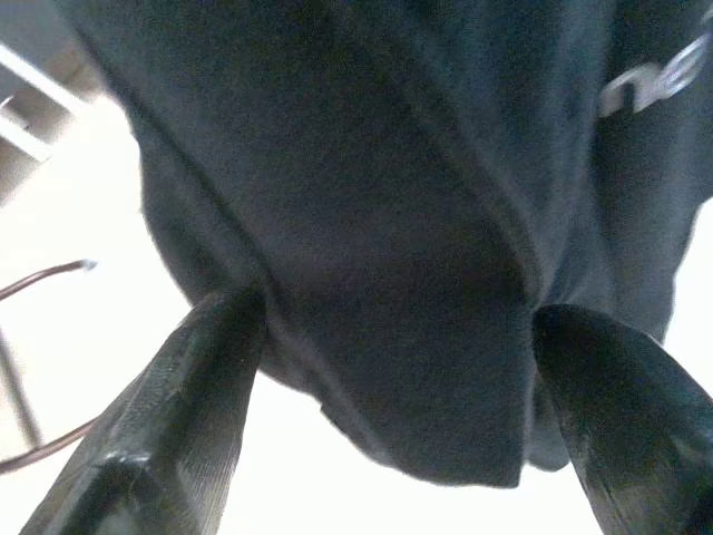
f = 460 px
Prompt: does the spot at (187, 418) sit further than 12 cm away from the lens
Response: no

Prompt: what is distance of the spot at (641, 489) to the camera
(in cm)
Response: 6.4 cm

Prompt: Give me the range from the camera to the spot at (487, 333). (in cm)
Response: 9.5 cm

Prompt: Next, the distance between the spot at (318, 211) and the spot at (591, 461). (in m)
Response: 0.065 m

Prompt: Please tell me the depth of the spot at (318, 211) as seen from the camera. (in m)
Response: 0.086 m

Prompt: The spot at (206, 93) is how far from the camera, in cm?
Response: 7.6 cm

